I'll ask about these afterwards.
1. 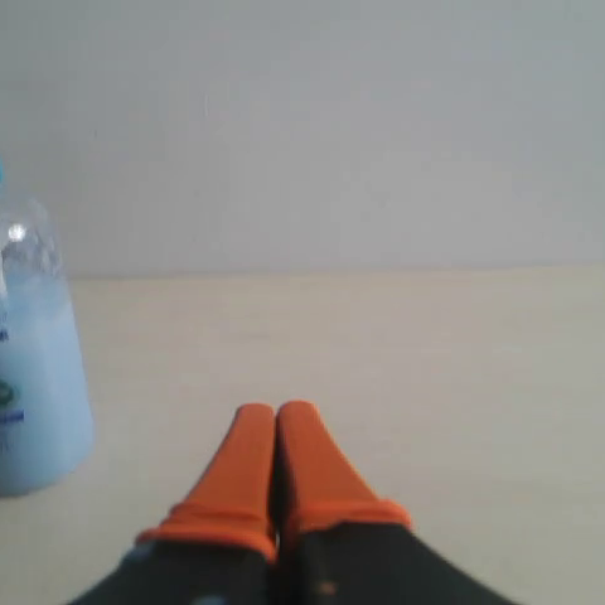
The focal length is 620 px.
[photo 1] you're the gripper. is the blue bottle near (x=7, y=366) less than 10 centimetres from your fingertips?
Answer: No
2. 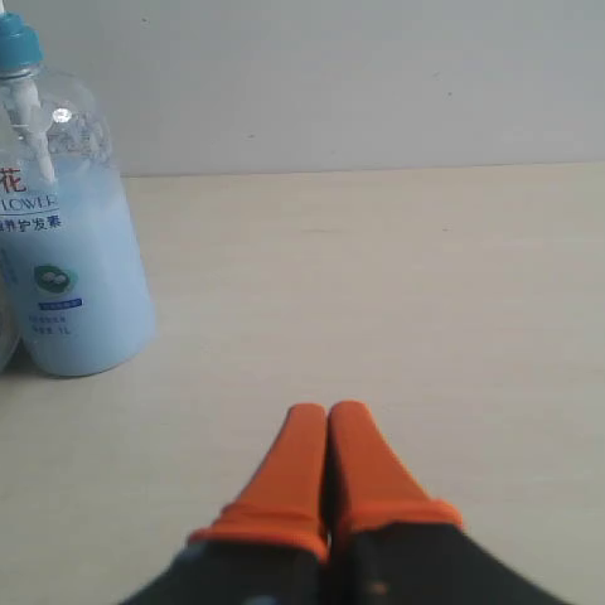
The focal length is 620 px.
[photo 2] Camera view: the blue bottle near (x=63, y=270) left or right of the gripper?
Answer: left
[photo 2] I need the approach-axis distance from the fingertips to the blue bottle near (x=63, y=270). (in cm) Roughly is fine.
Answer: 25
